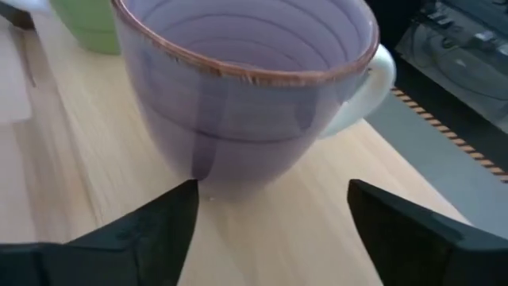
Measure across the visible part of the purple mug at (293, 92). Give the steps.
Real size ≈ 9.8 cm
Edges: (136, 92), (387, 92)
Apparent size = 387 - 136 = 251 px
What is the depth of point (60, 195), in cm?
27.5
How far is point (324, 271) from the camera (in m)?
0.137
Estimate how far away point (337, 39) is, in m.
0.107
